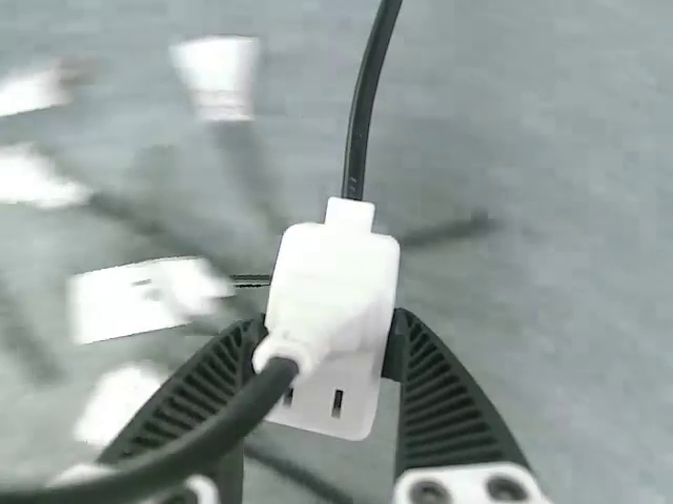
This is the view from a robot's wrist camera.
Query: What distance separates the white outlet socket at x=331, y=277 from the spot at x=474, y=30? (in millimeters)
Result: 173 mm.
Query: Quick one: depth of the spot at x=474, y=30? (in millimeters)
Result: 233 mm.
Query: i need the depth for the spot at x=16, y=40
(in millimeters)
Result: 225 mm.
